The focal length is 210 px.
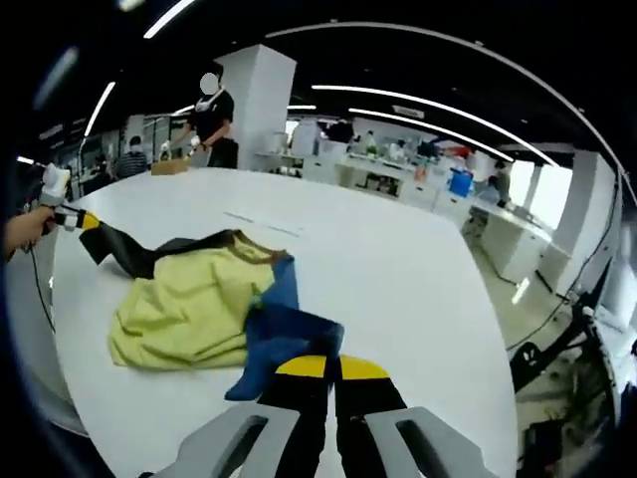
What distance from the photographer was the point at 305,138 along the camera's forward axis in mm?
2317

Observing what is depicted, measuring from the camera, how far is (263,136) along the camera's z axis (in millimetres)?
2753

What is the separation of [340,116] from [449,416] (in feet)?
20.59

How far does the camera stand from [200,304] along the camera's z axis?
0.26m

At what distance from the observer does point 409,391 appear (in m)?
0.20

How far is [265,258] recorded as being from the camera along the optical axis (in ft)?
1.25

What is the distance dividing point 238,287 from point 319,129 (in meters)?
2.66

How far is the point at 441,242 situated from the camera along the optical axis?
0.59 metres

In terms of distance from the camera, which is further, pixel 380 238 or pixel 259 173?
pixel 259 173

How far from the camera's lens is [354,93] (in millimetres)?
4501

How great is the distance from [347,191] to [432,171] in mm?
1652

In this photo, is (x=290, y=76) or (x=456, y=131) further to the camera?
(x=456, y=131)

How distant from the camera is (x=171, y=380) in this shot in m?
0.15

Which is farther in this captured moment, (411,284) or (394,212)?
(394,212)

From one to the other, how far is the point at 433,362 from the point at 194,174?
1.40 metres

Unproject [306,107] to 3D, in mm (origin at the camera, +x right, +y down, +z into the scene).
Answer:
(-638, -4132, 4824)

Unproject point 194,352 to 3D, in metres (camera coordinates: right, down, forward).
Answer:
(-0.155, 0.112, 0.188)

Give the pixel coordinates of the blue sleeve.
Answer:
[285,344]
